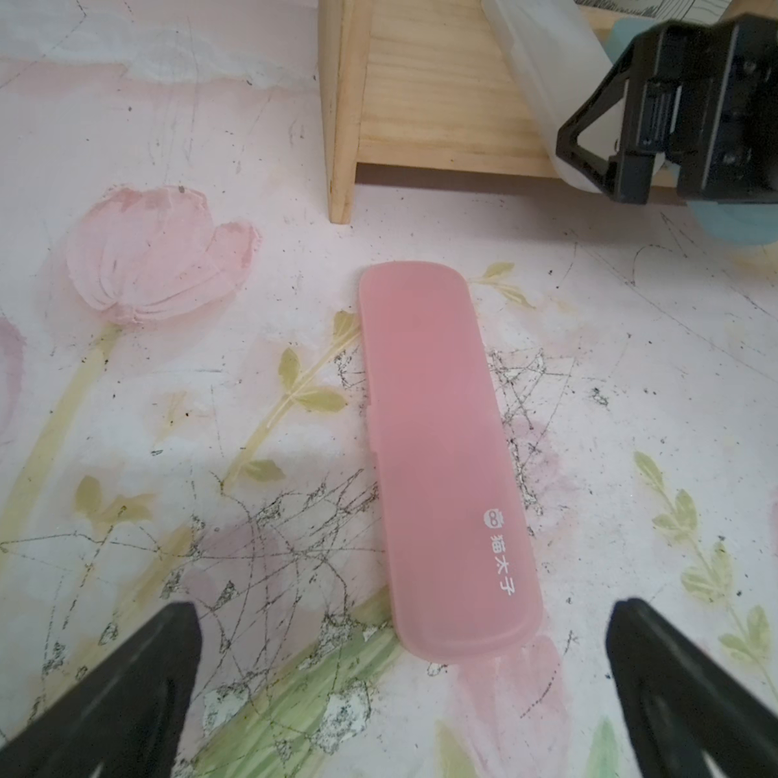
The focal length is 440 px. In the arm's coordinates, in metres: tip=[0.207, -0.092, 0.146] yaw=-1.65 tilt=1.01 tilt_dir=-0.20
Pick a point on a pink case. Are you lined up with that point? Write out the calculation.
Pink case: at (466, 595)
Going straight down, the gripper lands at: (354, 639)
Error right in the image ≈ 0.051 m
Error up in the image ≈ 0.016 m
Image right, in the arm's axes = (cos(yaw), sin(yaw)) = (cos(-1.65), sin(-1.65)) = (-0.079, -0.997)
Image up, in the arm's axes = (-sin(yaw), cos(yaw)) = (0.997, -0.079)
Move = error right * image right + error up * image up = 0.051 * (-0.079, -0.997) + 0.016 * (0.997, -0.079) = (0.012, -0.052) m
New position = tip + move = (0.207, -0.092) + (0.012, -0.052) = (0.219, -0.144) m
Distance to move = sqrt(0.012^2 + (-0.052)^2) = 0.053 m
Lined up (within 0.02 m)? 0.053 >= 0.02, so no
